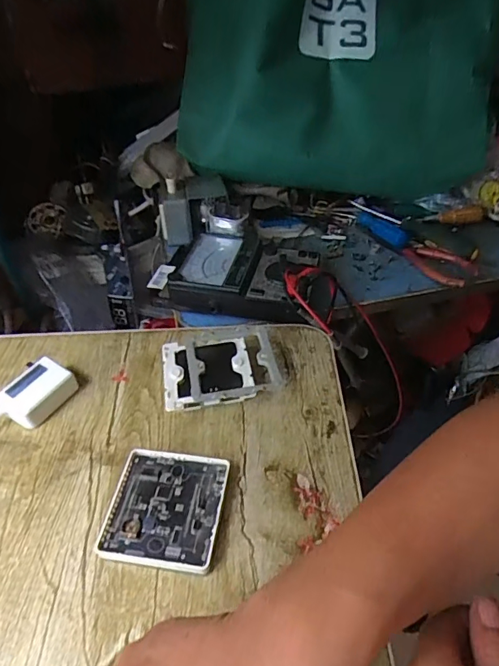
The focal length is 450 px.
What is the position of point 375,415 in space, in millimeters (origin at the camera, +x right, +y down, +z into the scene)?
(233, 154, 838)

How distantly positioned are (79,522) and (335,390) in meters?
0.254

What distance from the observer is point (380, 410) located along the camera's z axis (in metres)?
0.843

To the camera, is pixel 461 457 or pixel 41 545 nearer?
pixel 461 457

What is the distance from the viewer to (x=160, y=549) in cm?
33.5

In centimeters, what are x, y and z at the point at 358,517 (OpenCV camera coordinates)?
(6.2, 10.5, 25.7)

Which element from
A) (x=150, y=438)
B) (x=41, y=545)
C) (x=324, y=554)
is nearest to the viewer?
(x=324, y=554)

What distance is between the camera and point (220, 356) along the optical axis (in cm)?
44.5

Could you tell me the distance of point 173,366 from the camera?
1.442 ft

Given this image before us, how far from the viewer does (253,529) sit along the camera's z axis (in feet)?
1.153

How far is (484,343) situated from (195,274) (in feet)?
2.198

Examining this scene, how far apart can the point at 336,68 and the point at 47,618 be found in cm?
72.8

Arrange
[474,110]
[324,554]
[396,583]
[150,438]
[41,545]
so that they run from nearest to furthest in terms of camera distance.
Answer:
[396,583]
[324,554]
[41,545]
[150,438]
[474,110]

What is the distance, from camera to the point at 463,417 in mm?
288

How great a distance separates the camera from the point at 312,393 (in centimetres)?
44.3

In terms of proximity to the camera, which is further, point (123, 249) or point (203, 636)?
point (123, 249)

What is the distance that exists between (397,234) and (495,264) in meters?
0.132

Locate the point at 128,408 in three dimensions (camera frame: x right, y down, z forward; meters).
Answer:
(-0.117, 0.073, 0.440)

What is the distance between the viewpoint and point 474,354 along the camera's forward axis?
92.0 centimetres

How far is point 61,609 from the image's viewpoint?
12.57 inches

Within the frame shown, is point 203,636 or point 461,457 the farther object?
point 461,457

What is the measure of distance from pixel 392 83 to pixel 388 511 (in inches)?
25.75

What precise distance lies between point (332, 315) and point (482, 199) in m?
0.324
